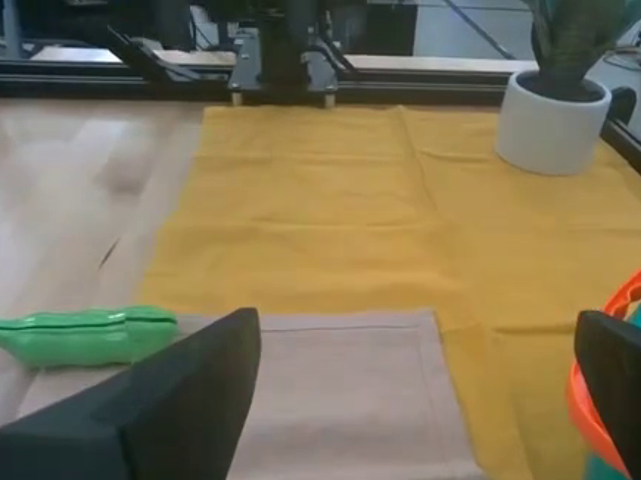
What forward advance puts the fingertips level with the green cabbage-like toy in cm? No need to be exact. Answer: 13 cm
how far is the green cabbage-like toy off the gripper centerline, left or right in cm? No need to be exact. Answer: left 16 cm
